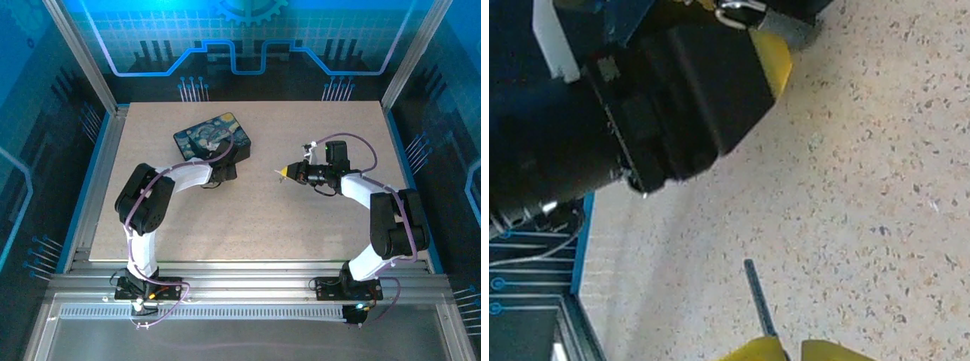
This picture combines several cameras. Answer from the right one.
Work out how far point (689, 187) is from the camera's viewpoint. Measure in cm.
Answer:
45
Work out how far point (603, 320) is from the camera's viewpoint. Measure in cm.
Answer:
64
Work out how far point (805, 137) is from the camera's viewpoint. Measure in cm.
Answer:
30
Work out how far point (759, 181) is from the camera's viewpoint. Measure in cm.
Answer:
34
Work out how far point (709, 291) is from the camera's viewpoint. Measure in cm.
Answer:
40
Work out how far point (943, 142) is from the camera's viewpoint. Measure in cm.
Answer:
21
